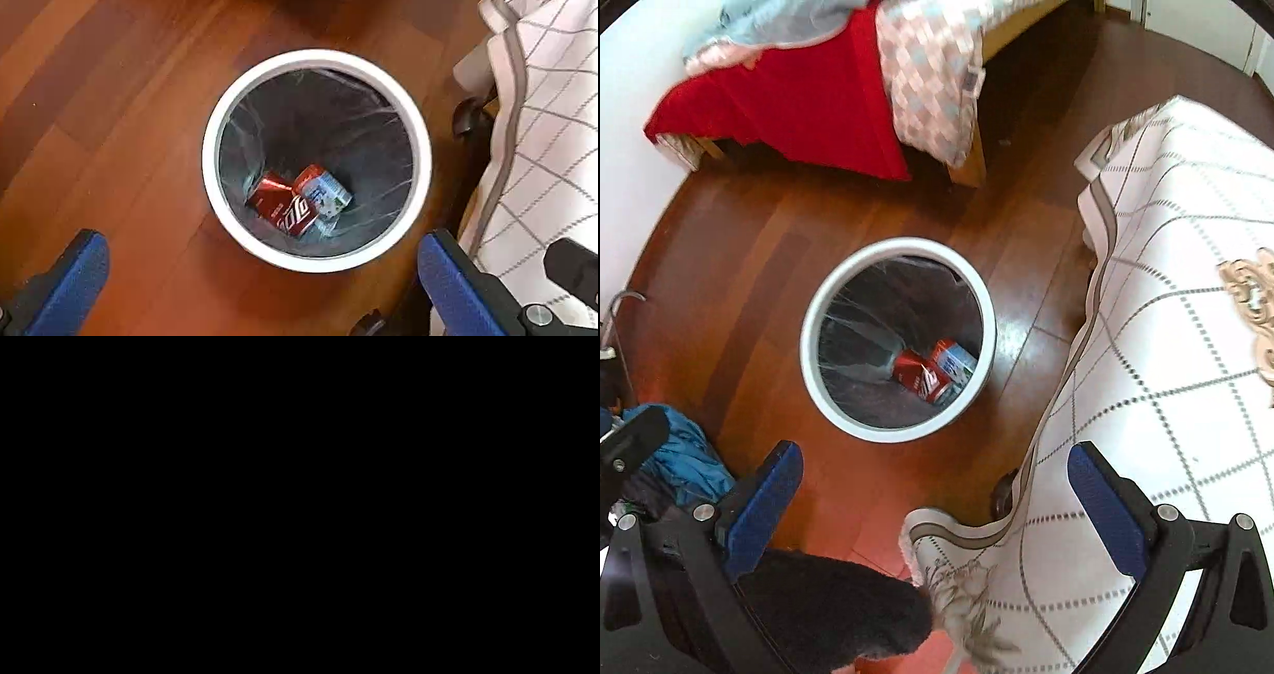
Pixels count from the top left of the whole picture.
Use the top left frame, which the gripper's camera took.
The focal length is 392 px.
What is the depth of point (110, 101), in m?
0.73
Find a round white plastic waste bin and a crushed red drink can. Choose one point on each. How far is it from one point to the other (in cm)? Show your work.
Round white plastic waste bin: pixel (315, 159), depth ≈ 62.3 cm
Crushed red drink can: pixel (282, 201), depth ≈ 60.8 cm
Offset across the image ≈ 8.4 cm
Depth offset = 62.3 − 60.8 = 1.5 cm
Total distance = √(offset across the image² + depth offset²) = √(8.4² + 1.5²) = 8.5 cm
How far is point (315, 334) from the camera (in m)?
0.58
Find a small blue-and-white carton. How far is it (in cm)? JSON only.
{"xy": [325, 191], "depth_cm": 61.1}
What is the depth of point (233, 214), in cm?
39.2
